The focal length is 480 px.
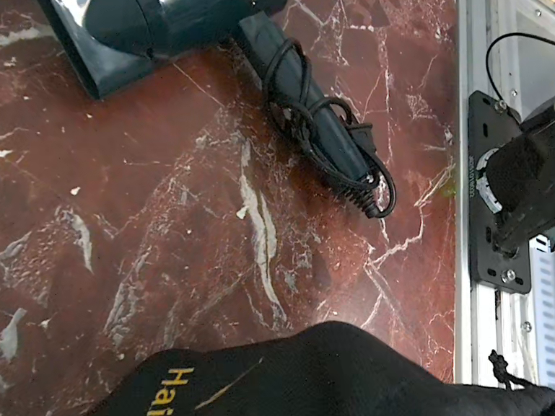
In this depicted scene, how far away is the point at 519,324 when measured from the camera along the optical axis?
41.6 cm

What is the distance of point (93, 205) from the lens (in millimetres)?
324

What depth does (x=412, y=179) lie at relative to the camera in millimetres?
430

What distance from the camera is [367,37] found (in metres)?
0.47

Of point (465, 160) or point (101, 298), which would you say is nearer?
point (101, 298)

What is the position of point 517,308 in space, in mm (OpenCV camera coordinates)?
(227, 89, 420)

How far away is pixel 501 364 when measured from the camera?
1.262 feet

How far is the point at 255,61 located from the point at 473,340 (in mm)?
278

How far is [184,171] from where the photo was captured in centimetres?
35.3

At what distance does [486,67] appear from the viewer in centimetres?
52.8

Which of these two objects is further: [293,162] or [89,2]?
[293,162]

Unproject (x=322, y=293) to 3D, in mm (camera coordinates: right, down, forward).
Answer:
(35, 61, 358)

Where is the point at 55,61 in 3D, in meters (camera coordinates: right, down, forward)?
(-0.134, -0.084, 0.348)

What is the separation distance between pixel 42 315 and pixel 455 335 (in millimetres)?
297

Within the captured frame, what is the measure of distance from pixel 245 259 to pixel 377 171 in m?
0.12

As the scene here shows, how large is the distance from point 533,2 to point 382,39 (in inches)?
11.62

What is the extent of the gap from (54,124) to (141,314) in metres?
0.12

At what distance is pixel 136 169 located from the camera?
0.34 metres

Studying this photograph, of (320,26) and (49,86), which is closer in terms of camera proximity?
(49,86)

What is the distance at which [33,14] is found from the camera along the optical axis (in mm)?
355

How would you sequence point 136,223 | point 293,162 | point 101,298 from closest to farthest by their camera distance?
1. point 101,298
2. point 136,223
3. point 293,162

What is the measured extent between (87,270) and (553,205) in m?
0.26

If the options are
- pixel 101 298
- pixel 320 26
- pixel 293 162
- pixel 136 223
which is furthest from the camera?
pixel 320 26
